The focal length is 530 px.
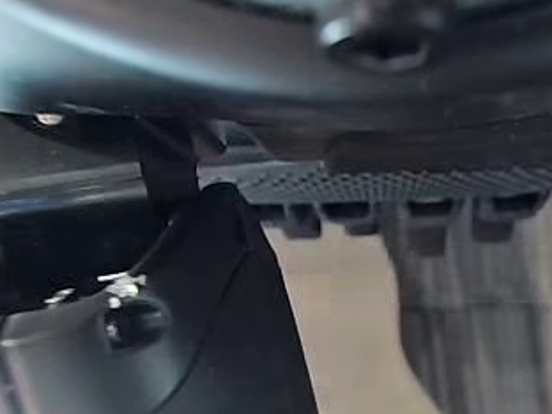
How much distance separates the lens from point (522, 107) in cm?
5.3

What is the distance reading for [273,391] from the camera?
66 mm

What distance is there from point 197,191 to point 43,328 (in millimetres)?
25

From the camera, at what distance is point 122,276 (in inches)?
2.16

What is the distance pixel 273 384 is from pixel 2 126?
43 millimetres

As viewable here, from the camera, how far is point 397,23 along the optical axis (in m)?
0.046

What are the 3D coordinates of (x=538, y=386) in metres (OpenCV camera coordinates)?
(0.358, 0.243, 0.670)

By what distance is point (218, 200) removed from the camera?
0.220ft

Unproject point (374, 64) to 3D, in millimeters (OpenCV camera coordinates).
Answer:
(9, -13, 50)

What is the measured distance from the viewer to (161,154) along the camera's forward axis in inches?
2.59

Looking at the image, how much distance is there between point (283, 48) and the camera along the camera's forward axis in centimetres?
5.1

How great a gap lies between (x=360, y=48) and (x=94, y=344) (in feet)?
0.120

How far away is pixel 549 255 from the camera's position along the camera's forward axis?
2.089 feet

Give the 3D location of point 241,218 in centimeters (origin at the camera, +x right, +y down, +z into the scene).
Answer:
(-0.4, 0.2, 6.9)

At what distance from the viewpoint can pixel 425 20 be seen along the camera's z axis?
0.045 meters

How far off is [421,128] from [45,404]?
48mm
